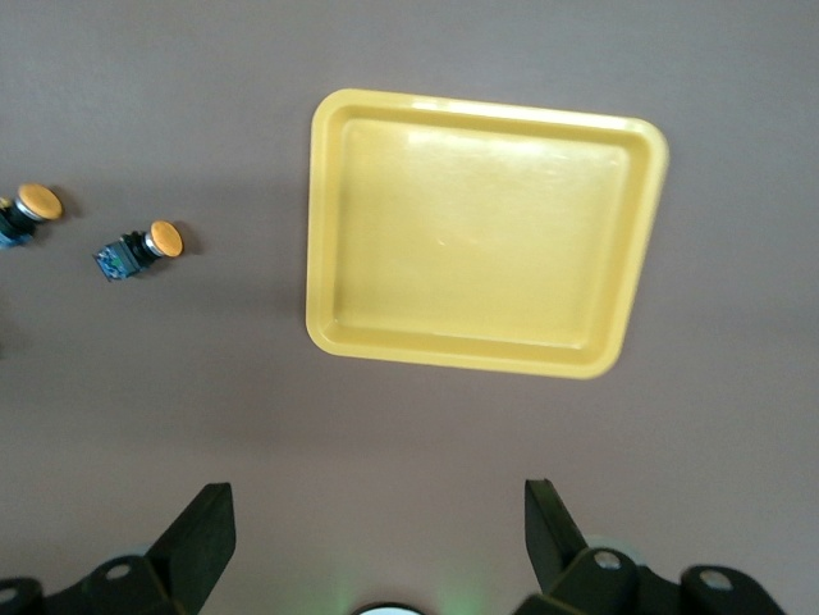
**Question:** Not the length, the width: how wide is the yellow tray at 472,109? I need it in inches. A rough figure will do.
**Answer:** 13 in

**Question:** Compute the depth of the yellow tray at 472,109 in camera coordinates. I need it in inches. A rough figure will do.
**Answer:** 18 in

